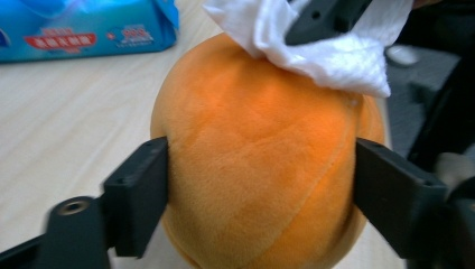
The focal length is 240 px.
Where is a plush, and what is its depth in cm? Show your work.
Pixel: (261, 129)
Edges: (169, 141), (352, 181)
Apparent span = √((352 - 169)² + (181 - 141)²) = 187 px
True span ≈ 6.3 cm
Depth = focal length · true span / apparent span = 240 · 6.3 / 187 = 8.1 cm
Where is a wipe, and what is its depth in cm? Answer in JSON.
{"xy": [342, 61], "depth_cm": 8.0}
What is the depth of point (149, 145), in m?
0.082
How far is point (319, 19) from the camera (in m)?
0.073
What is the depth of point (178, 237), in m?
0.082
